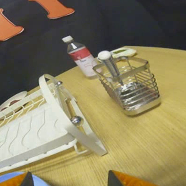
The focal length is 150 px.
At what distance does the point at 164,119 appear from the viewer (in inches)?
10.01

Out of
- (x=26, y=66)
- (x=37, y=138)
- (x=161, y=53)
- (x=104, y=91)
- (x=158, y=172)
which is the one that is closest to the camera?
(x=158, y=172)

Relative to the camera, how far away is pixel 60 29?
0.703 meters

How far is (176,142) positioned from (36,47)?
72.9cm

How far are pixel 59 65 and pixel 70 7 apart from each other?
1.204ft

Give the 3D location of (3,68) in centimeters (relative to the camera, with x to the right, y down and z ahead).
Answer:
(-44.9, -16.5, 69.6)

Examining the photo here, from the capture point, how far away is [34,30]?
66.5cm

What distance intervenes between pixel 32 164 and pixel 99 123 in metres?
0.171

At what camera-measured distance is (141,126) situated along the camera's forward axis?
0.261 m

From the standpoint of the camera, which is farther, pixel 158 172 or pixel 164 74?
pixel 164 74

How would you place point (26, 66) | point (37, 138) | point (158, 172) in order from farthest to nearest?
point (26, 66) > point (37, 138) > point (158, 172)

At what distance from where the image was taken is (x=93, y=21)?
2.386 feet

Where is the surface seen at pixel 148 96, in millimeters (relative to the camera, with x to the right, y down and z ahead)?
(100, 3, 270)

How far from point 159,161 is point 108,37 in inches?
29.44

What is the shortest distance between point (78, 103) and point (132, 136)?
201 mm

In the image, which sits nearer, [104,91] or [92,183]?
[92,183]

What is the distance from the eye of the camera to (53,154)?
273mm

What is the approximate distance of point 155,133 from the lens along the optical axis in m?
0.235

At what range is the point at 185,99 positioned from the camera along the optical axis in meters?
0.275

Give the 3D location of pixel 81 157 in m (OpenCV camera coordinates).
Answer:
(-0.016, 0.127, 0.244)

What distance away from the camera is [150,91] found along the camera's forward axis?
26.8 cm

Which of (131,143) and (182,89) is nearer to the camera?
(131,143)

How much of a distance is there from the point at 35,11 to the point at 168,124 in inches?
29.77
